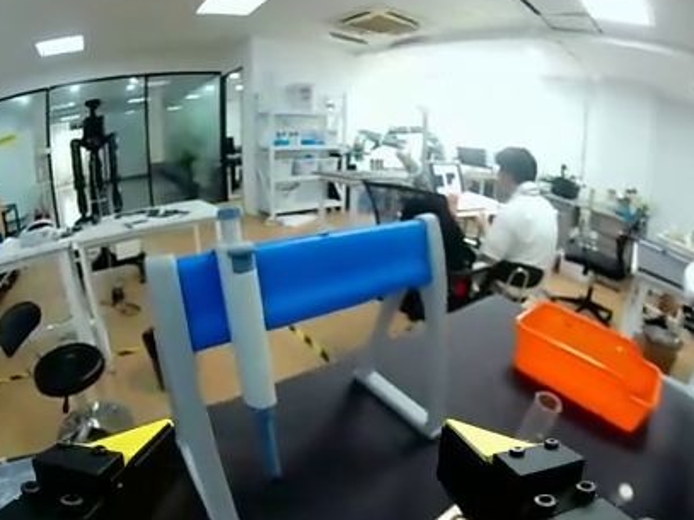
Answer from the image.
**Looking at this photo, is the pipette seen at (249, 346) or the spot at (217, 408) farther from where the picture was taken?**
the spot at (217, 408)

